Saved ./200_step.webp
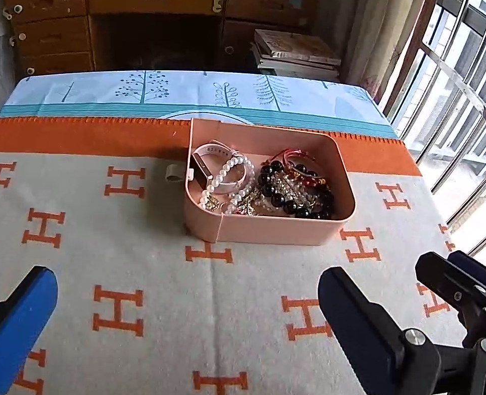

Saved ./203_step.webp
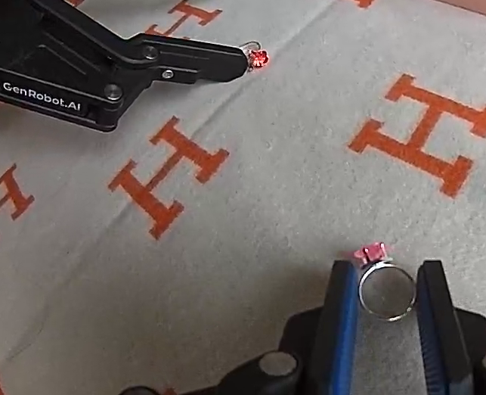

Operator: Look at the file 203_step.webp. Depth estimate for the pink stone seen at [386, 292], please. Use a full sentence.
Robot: The pink stone seen at [386, 292] lies at roughly 12.5 cm from the camera.
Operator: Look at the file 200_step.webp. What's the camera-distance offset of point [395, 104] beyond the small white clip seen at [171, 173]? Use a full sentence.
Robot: The depth of point [395, 104] exceeds that of the small white clip seen at [171, 173] by 67.0 cm.
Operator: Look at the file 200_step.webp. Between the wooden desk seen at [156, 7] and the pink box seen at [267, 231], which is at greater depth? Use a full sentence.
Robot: Seen from the camera, of the wooden desk seen at [156, 7] and the pink box seen at [267, 231] the further one is the wooden desk.
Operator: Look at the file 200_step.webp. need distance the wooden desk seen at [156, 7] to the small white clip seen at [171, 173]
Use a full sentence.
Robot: Taking depth into account, the wooden desk seen at [156, 7] and the small white clip seen at [171, 173] are 90.4 cm apart.
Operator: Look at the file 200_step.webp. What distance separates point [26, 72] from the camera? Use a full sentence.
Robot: Seen from the camera, point [26, 72] lies at a depth of 98.6 cm.
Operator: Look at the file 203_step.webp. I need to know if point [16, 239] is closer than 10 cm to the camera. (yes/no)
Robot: No
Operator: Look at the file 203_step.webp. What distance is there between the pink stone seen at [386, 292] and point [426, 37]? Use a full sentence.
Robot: Going straight from the pink stone seen at [386, 292] to point [426, 37] covers 12.6 cm.
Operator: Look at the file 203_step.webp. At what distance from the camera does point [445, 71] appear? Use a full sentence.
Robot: The distance from the camera to point [445, 71] is 17.2 cm.
